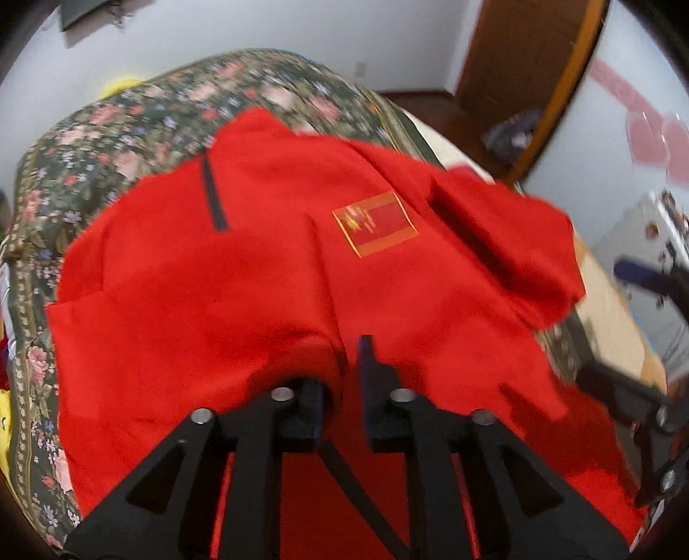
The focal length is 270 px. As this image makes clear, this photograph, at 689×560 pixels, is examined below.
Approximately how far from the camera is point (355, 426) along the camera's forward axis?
14.2 cm

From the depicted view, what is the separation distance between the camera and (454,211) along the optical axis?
0.216 m

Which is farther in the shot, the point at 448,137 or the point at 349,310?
the point at 448,137

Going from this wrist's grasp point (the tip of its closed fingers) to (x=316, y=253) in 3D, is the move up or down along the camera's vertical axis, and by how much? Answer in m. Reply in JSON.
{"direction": "up", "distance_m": 0.052}

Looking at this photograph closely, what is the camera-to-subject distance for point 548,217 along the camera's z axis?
0.253m

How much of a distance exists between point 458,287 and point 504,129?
4.841 ft

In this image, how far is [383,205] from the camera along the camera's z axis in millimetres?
213

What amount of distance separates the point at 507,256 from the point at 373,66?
1629mm

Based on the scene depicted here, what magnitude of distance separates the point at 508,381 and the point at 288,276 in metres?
0.169

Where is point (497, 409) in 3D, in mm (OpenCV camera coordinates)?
(103, 89, 142)

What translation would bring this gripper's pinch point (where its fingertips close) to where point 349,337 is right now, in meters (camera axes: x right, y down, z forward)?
(0.003, 0.002, 0.033)

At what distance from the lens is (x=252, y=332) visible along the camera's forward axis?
0.429 feet

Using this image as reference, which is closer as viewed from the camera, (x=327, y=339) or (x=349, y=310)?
(x=327, y=339)

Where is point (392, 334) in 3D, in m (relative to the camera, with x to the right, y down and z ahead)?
(0.031, 0.036, 0.168)

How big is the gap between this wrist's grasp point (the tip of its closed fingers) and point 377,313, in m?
0.050

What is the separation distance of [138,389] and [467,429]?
0.204 metres

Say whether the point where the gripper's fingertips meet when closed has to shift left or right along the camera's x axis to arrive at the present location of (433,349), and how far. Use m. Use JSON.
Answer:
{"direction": "right", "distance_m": 0.060}

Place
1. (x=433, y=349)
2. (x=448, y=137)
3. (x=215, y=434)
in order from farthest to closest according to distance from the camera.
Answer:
(x=448, y=137) → (x=433, y=349) → (x=215, y=434)

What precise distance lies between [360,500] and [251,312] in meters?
0.134

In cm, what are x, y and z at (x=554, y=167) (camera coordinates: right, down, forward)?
(86.3, -45.8, 76.2)

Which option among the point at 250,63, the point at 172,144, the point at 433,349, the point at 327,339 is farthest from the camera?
the point at 250,63

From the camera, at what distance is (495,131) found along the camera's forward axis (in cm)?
116.4

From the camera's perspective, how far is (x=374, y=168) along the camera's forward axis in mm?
237

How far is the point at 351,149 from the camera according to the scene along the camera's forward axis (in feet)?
0.771

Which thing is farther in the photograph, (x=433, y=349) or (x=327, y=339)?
(x=433, y=349)

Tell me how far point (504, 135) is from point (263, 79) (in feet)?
4.530

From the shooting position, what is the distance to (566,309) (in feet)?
0.570
